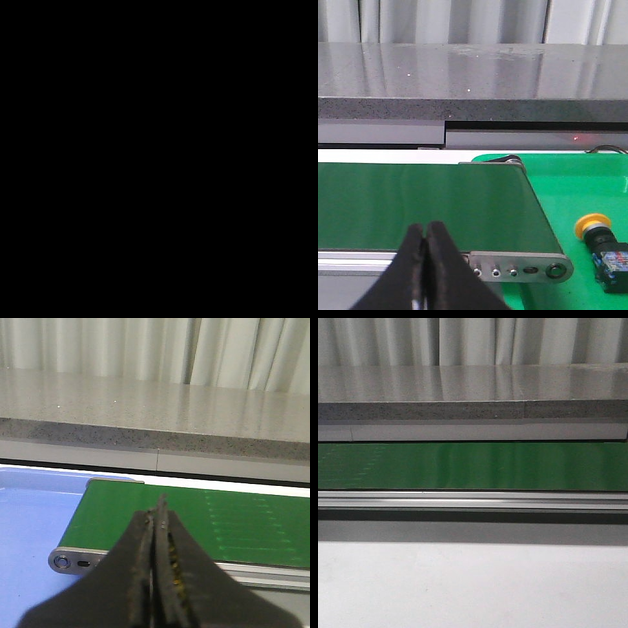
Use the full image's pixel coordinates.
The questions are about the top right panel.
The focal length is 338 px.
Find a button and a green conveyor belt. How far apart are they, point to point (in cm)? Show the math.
Button: at (607, 251), depth ≈ 33.0 cm
Green conveyor belt: at (373, 202), depth ≈ 33.7 cm
Offset in the image plane ≈ 23.2 cm
Depth offset = 33.7 - 33.0 = 0.7 cm
Total distance = √(offset in the image plane² + depth offset²) = √(23.2² + 0.7²) = 23.2 cm
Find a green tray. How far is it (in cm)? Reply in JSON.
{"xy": [592, 186], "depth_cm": 49.3}
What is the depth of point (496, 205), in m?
0.332
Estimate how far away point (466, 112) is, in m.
0.571
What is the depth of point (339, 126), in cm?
59.3
